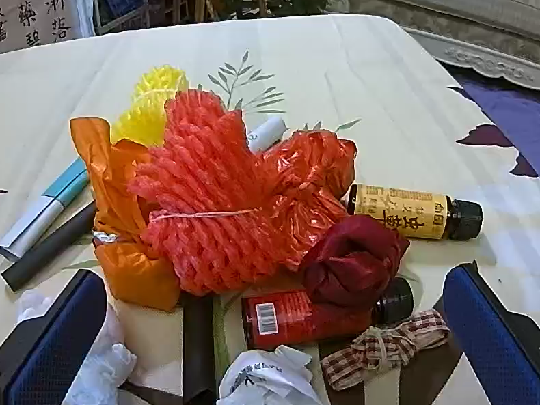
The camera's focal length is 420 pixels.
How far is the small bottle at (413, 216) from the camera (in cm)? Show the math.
Real size ≈ 2.4 cm
Edges: (411, 237), (416, 191)
Apparent size = √((416 - 411)² + (237 - 191)²) = 46 px
Depth = focal length × real size / apparent size = 420 × 2.4 / 46 = 21.9 cm
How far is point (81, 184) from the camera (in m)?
0.240
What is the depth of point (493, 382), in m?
0.073
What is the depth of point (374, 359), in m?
0.148
